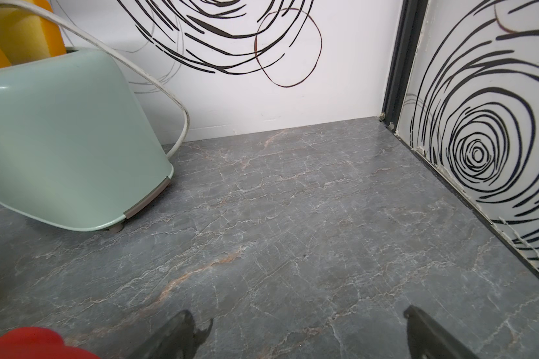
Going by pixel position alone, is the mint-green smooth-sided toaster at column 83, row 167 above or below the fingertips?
above
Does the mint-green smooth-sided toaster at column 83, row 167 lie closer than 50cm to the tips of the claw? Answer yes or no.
yes
